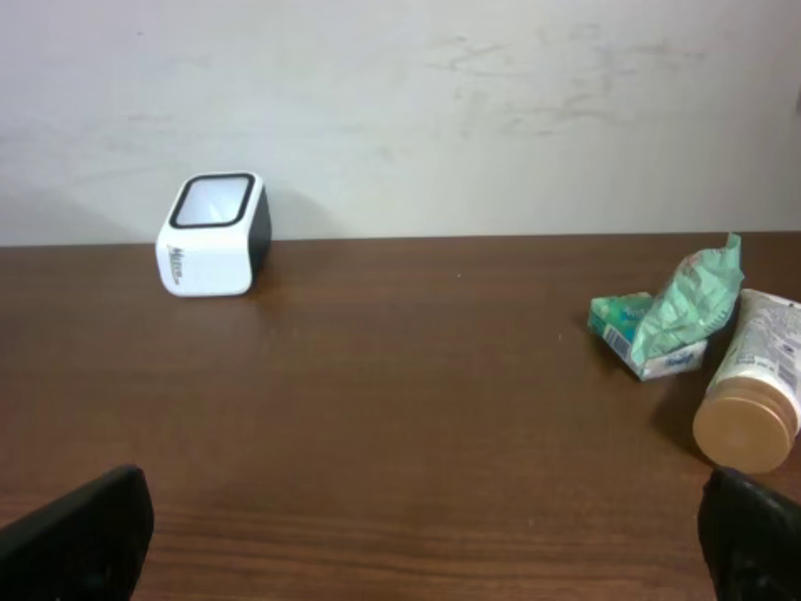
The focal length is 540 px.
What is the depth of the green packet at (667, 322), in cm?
35.7
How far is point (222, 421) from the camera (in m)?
0.37
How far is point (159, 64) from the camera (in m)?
0.56
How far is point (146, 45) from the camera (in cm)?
55.7
